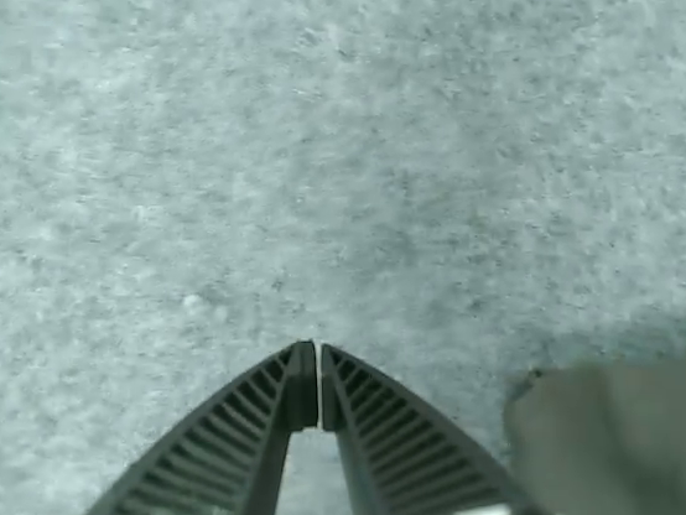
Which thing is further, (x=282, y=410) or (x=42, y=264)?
(x=42, y=264)

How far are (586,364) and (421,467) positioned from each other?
134 mm

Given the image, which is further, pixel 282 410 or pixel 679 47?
pixel 679 47

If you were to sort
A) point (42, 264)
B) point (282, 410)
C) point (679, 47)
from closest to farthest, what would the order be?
point (282, 410)
point (42, 264)
point (679, 47)

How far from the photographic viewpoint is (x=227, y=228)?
19.4 centimetres

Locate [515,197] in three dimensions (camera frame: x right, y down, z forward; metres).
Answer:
(0.062, -0.022, 0.202)

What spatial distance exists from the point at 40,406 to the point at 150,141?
96mm

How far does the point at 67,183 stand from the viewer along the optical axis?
0.628 feet

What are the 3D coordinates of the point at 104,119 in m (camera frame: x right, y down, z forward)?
(-0.082, -0.047, 0.194)

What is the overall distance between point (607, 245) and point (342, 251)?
0.317 ft

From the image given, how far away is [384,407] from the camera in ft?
0.344

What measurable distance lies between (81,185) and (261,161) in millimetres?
61

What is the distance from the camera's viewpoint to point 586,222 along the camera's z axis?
0.203 meters

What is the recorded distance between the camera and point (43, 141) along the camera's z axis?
19.2 centimetres

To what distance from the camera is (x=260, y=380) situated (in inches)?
4.55

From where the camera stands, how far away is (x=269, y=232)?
195 millimetres

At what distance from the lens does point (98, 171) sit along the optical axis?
0.192m
